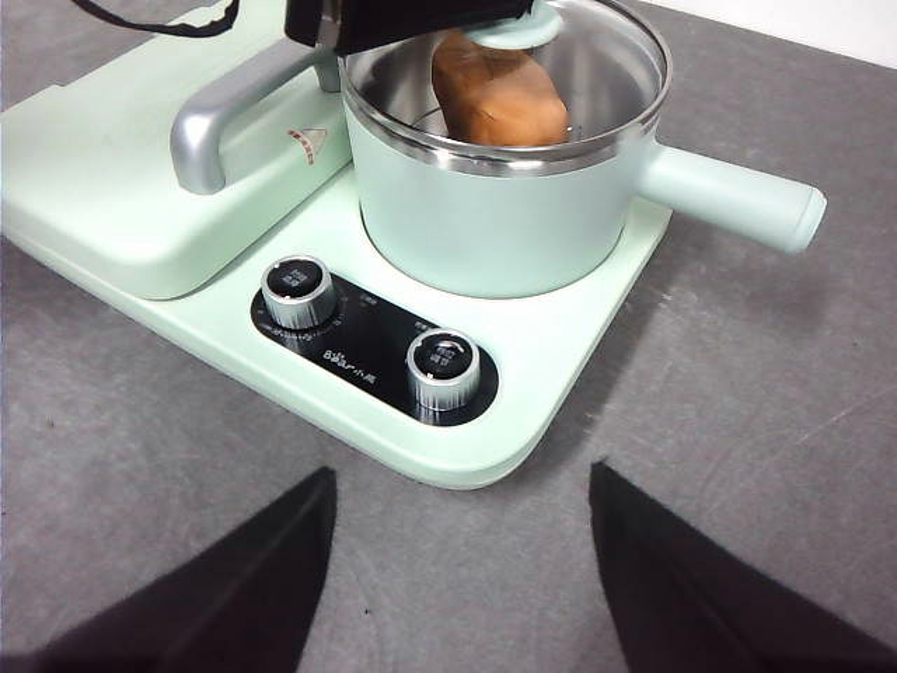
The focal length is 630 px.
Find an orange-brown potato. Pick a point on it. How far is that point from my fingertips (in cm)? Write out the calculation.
Where the fingertips would meet: at (464, 486), depth ≈ 12.3 cm
Orange-brown potato: at (498, 91), depth ≈ 30.4 cm
Ahead = object depth − fingertip depth = 30.4 − 12.3 = 18.1 cm
Right of the fingertips ≈ 1.7 cm
Down from the fingertips ≈ -14.6 cm
Distance = √(ahead² + right² + down²) = √(18.1² + 1.7² + (-14.6)²) = 23.3 cm
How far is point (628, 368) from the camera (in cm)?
37.4
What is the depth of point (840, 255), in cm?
43.4
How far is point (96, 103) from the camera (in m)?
0.380
